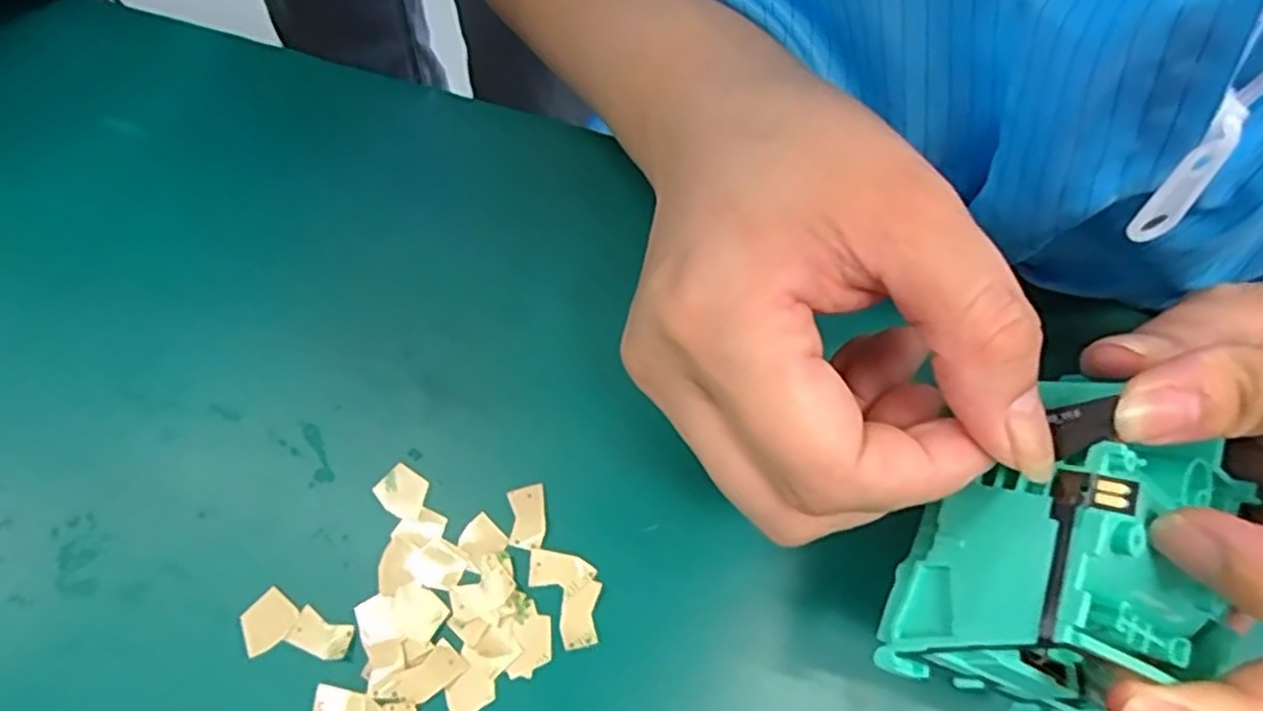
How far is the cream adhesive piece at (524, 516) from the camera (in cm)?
23.9
